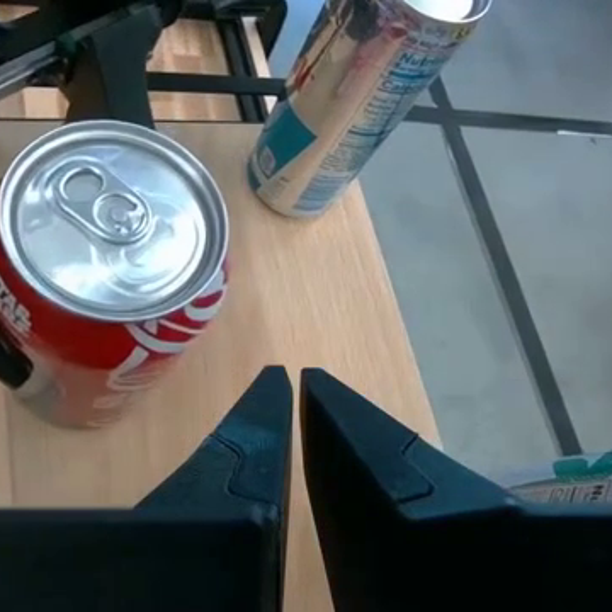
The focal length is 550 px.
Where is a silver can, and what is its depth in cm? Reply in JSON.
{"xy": [379, 48], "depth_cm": 19.8}
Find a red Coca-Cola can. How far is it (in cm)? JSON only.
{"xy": [104, 220], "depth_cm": 13.1}
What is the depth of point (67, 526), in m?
0.034
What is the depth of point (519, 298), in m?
1.678
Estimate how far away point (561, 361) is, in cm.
162.5
